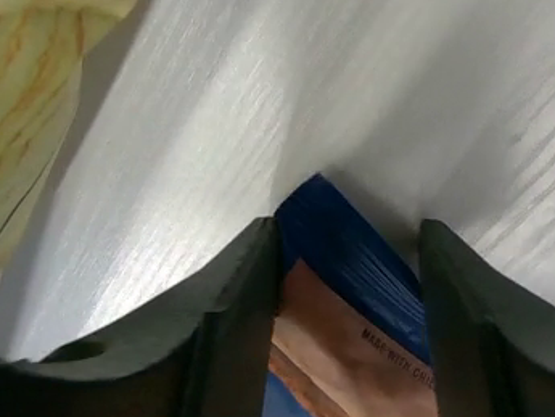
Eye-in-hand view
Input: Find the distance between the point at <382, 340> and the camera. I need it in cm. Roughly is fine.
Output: around 15 cm
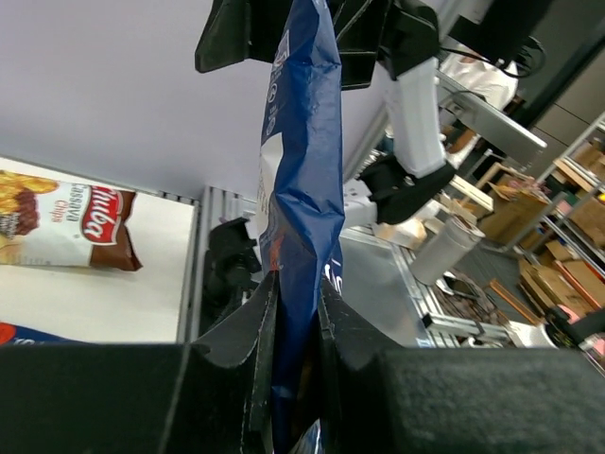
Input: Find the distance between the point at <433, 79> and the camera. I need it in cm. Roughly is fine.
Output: around 42 cm
